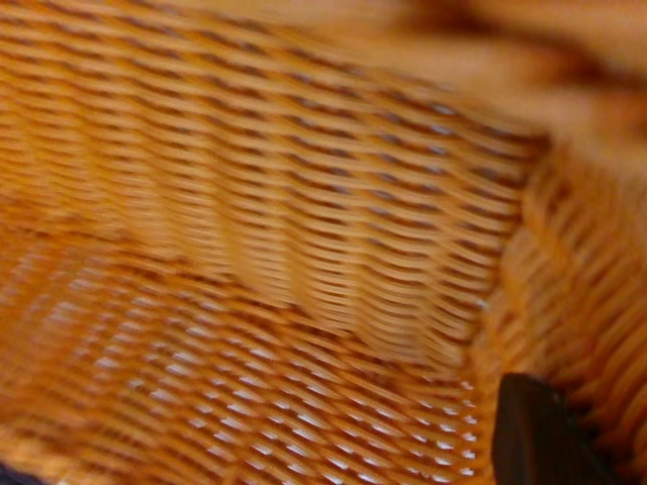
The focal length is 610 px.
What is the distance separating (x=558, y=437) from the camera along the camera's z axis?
0.317 feet

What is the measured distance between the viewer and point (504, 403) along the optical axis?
4.61 inches

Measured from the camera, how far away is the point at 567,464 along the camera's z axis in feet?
0.294
